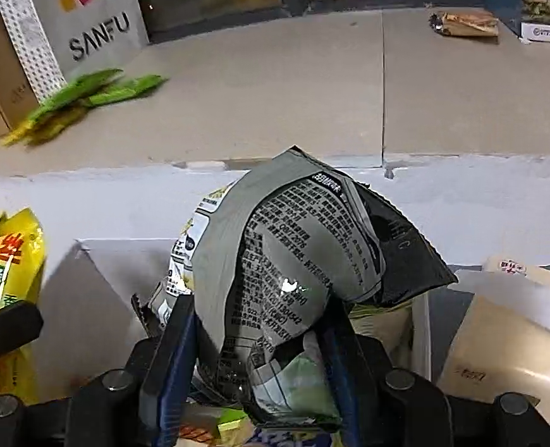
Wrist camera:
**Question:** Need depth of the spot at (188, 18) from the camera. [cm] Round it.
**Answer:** Maybe 82 cm.

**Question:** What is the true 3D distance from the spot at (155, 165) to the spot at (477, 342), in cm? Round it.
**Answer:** Roughly 32 cm.

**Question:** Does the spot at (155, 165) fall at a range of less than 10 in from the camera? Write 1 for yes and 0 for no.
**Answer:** 0

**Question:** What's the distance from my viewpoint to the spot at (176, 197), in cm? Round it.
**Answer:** Around 38 cm.

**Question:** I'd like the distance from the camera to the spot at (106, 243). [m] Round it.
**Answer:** That's 0.31 m.

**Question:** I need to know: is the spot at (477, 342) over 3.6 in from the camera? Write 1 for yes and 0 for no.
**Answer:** 1

